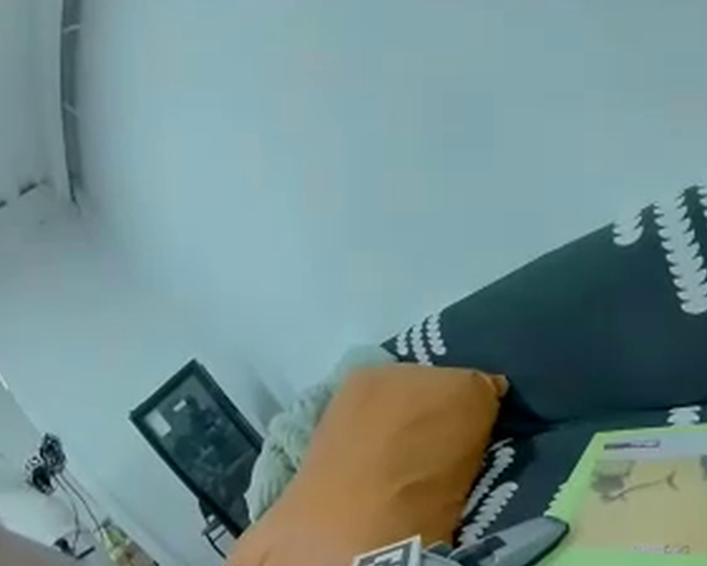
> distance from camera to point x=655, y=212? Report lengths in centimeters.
Looks like 41.5 centimetres.
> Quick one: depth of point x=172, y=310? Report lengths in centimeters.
The depth is 208.5 centimetres.
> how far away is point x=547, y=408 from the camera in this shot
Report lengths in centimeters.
Around 55.9 centimetres.
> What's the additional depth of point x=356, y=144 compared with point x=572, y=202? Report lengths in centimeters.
I'd say 27.1 centimetres.
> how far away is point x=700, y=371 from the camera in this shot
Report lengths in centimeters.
It's 35.4 centimetres away.
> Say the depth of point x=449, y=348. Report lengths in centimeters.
Estimated at 71.5 centimetres.
